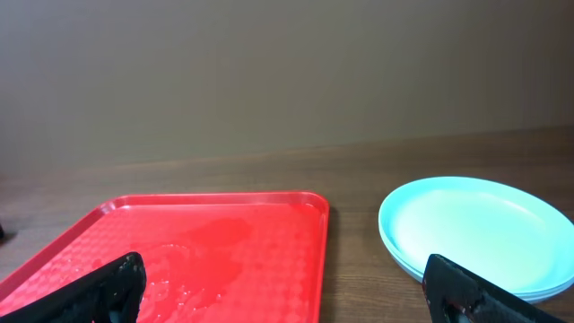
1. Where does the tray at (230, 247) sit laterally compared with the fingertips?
Left 7.3 cm.
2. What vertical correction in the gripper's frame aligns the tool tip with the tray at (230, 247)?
Down 19.2 cm.
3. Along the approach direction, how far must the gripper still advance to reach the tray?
Around 22.9 cm.
